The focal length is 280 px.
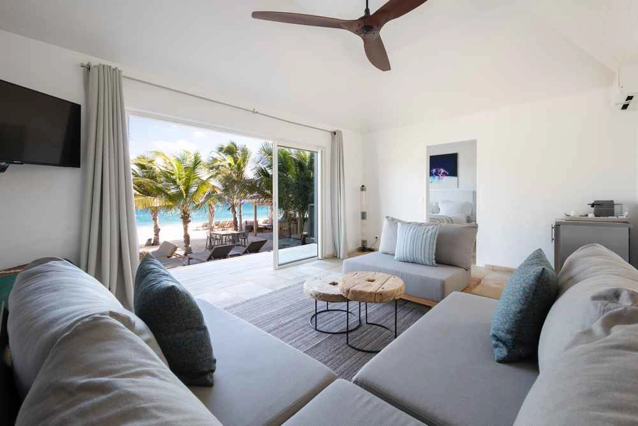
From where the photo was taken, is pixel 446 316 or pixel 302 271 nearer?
pixel 446 316

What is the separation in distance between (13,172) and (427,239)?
3.93 m

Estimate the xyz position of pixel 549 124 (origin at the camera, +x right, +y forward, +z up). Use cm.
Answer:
(327, 400, 126)

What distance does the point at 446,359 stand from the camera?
130 cm

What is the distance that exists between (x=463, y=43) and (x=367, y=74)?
1.37m

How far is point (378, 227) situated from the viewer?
601cm

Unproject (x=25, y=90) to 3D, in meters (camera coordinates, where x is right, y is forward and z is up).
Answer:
(-2.31, 2.23, 0.97)

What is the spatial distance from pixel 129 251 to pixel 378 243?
4478 millimetres

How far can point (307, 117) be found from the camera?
4.95 m

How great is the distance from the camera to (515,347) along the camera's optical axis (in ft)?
4.04

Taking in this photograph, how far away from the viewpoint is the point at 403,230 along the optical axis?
131 inches

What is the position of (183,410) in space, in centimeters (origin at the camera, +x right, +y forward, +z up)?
(-24, 50, -35)

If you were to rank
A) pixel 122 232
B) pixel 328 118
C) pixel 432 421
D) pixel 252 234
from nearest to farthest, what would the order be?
pixel 432 421
pixel 122 232
pixel 328 118
pixel 252 234

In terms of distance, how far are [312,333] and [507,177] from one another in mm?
3854

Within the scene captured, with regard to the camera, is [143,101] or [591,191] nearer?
[143,101]

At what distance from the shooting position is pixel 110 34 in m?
2.66

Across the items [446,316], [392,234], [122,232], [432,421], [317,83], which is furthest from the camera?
[317,83]

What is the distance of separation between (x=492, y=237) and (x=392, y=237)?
2074 millimetres

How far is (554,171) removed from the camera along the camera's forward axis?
397cm

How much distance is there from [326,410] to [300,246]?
13.8 feet

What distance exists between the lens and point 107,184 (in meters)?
2.75

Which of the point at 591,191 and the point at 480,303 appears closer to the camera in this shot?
the point at 480,303

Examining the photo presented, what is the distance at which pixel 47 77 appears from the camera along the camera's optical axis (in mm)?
2559
